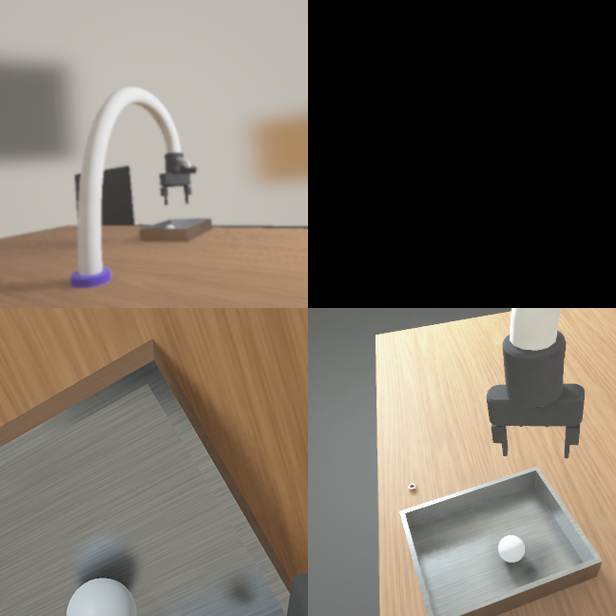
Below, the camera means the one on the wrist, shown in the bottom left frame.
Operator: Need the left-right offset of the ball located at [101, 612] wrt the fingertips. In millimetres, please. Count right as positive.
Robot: -29
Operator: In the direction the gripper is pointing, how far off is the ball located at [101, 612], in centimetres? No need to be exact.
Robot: 9
